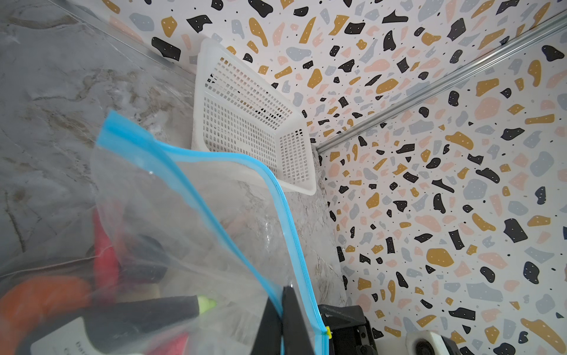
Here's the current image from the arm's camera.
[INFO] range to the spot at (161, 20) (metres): 0.39
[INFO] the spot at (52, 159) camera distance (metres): 0.26
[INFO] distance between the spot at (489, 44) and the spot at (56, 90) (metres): 0.98
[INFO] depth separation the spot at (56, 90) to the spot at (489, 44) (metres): 0.28
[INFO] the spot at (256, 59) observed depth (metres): 0.50
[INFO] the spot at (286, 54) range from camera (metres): 0.50
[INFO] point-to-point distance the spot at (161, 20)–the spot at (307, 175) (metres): 0.45
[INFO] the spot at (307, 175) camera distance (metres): 0.57
